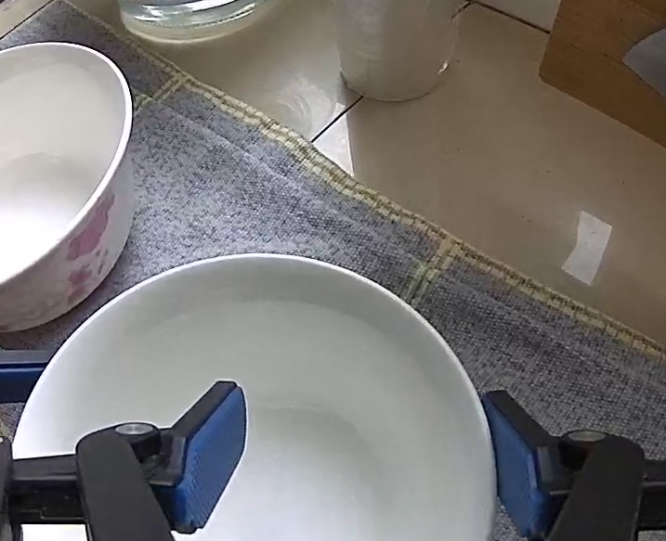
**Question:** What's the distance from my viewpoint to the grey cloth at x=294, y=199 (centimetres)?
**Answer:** I'd estimate 24.2 centimetres.

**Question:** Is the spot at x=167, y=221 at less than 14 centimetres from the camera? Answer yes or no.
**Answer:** no

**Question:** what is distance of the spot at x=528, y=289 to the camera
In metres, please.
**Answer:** The spot at x=528, y=289 sits about 0.219 metres away.

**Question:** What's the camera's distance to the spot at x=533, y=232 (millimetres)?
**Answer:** Approximately 233 millimetres.

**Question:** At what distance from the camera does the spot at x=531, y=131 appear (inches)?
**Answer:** I'd say 10.2 inches.

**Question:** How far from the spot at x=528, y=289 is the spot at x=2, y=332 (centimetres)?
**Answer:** Roughly 18.2 centimetres in a straight line.

